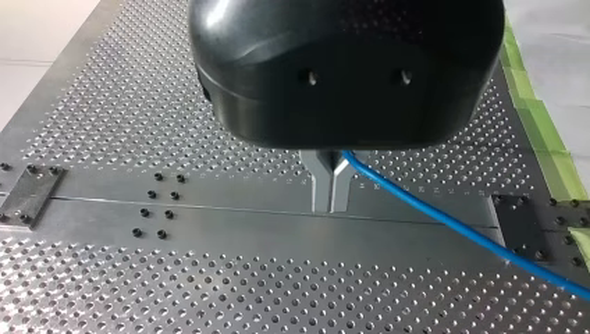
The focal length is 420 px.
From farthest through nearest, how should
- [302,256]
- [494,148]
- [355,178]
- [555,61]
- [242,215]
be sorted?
[555,61]
[494,148]
[355,178]
[242,215]
[302,256]

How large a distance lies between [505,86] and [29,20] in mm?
913

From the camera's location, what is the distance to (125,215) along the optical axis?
53.5 centimetres

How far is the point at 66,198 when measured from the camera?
1.803 ft

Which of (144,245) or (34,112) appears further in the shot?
(34,112)

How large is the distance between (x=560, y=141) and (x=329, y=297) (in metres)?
0.44

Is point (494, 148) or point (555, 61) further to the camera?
point (555, 61)

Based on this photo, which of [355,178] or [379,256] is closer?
[379,256]

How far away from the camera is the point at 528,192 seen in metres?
0.57

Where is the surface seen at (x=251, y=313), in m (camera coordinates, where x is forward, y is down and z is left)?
(0.454, 0.143, 0.052)

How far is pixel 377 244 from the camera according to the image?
0.52 meters

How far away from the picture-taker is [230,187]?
0.57 m

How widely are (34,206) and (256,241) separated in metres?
0.28

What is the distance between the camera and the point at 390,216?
1.782 feet

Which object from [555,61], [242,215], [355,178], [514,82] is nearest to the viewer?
[242,215]

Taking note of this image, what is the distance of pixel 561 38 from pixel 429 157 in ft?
1.58

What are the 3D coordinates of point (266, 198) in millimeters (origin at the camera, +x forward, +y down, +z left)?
(557, 24, 44)

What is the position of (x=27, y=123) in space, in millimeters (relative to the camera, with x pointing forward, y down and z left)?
(639, -86, 411)

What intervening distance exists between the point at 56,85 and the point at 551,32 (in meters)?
0.94

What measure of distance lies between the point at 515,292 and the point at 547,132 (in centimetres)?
29.9

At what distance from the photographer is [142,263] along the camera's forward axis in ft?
1.61

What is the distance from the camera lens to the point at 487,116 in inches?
26.53

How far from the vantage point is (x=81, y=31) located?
2.646 ft
